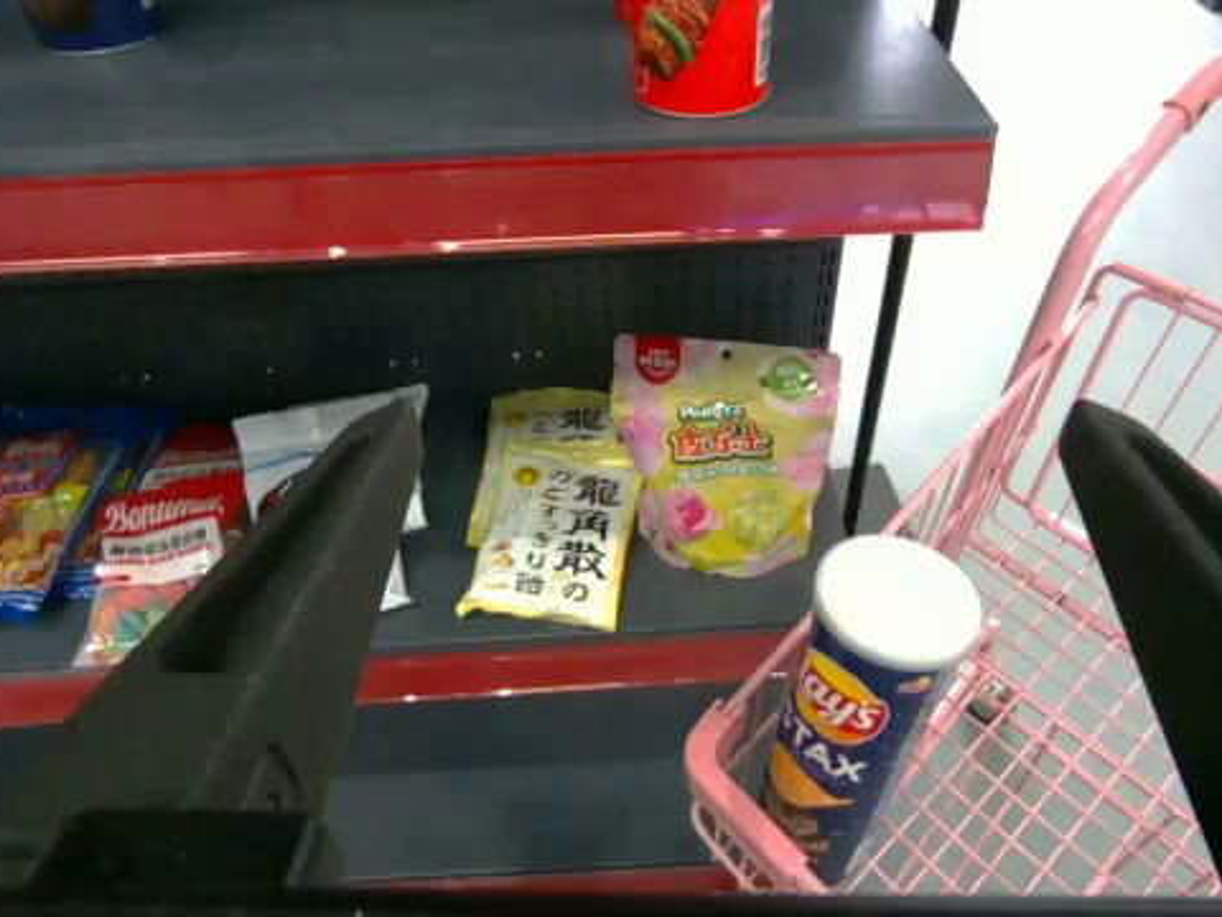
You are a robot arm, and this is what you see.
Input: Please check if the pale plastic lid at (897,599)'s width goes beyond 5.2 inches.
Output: no
